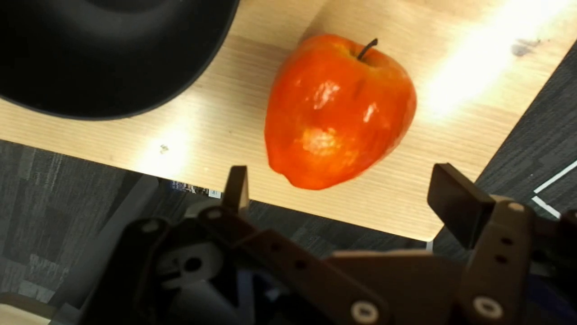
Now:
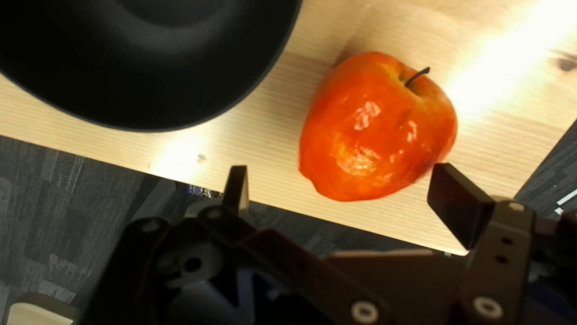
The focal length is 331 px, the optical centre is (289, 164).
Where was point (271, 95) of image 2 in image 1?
[231, 83]
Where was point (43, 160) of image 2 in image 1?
[19, 158]
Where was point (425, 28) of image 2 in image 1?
[381, 13]
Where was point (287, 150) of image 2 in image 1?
[251, 139]
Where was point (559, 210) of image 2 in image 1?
[536, 199]
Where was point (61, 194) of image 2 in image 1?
[39, 192]
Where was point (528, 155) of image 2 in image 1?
[487, 140]
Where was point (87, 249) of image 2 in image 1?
[69, 248]
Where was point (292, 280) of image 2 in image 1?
on the gripper
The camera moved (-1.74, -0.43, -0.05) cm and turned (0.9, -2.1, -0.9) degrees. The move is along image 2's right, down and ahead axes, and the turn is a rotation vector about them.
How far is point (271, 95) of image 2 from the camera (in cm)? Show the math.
In image 1: (231, 83)
Lens distortion: small
With the camera's turn undone = (231, 83) rotated by (-0.9, 2.1, 0.9) degrees = (245, 88)
Parallax in x = 245 - 271 = -26 px
Pixels from centre = 245 - 289 = -44 px
Depth = (focal length × move right - pixels from centre × move ahead) / parallax = (331 × (-1.74) - (-44) × (-0.05)) / (-26) = (-575.94 - 2.2) / (-26) = -578.14 / (-26) = 22.2 cm
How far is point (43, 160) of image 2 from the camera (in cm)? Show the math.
In image 1: (19, 158)
Lens distortion: small
With the camera's turn undone = (19, 158) rotated by (-0.9, 2.1, 0.9) degrees = (39, 159)
Parallax in x = 39 - 43 = -4 px, too small to triangulate
Depth ≈ 141.6 cm
